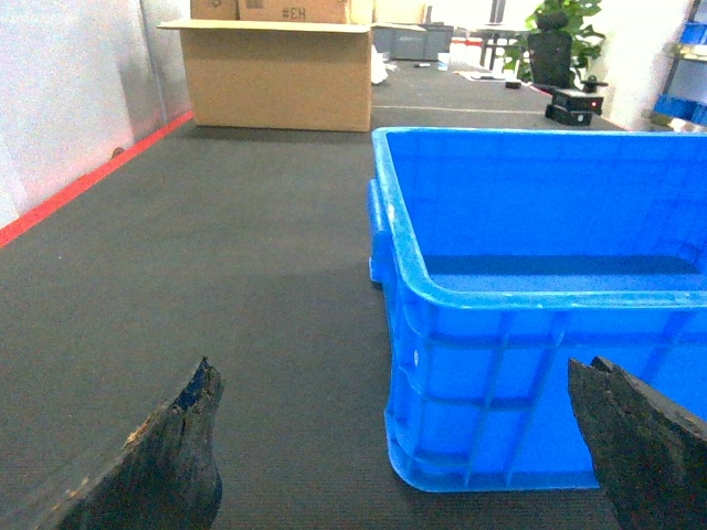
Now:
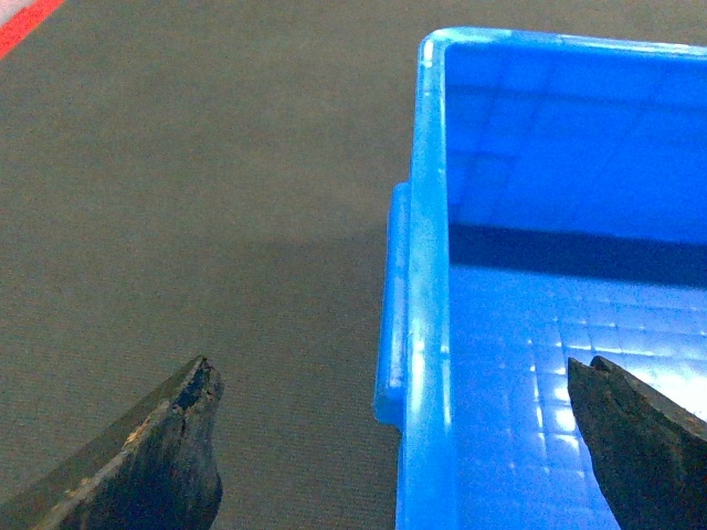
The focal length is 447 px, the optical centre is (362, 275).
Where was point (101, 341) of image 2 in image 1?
[169, 328]
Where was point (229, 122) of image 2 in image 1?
[243, 220]
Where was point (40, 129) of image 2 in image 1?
[108, 231]
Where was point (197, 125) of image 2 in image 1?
[221, 223]
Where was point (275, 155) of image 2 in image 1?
[279, 234]
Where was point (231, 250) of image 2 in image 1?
[255, 280]
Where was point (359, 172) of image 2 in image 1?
[339, 239]
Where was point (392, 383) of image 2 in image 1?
[375, 220]
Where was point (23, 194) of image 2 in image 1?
[101, 263]
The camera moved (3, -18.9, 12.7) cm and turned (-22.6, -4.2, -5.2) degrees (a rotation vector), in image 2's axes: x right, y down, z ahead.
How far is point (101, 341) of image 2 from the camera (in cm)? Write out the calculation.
Same point in image 1: (169, 328)
Lens distortion: small
With the camera's turn undone = (169, 328) rotated by (22.6, 4.2, 5.2) degrees = (204, 133)
Parallax in y = 133 − 341 = -208 px
Pixels from centre = 133 − 275 = -142 px
Depth = (focal length × move down − pixels from centre × move ahead) ÷ parallax = (447 × (-18.9) − (-142) × 12.7) ÷ (-208) = (-8448.3 − (-1803.4)) ÷ (-208) = -6644.9 ÷ (-208) = 31.9 cm
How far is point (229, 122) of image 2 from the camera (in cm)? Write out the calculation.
Same point in image 1: (243, 220)
Lens distortion: small
With the camera's turn undone = (243, 220) rotated by (22.6, 4.2, 5.2) degrees = (278, 13)
Parallax in y = 13 − 122 = -109 px
Pixels from centre = 13 − 275 = -262 px
Depth = (focal length × move down − pixels from centre × move ahead) ÷ parallax = (447 × (-18.9) − (-262) × 12.7) ÷ (-109) = (-8448.3 − (-3327.4)) ÷ (-109) = -5120.9 ÷ (-109) = 47.0 cm
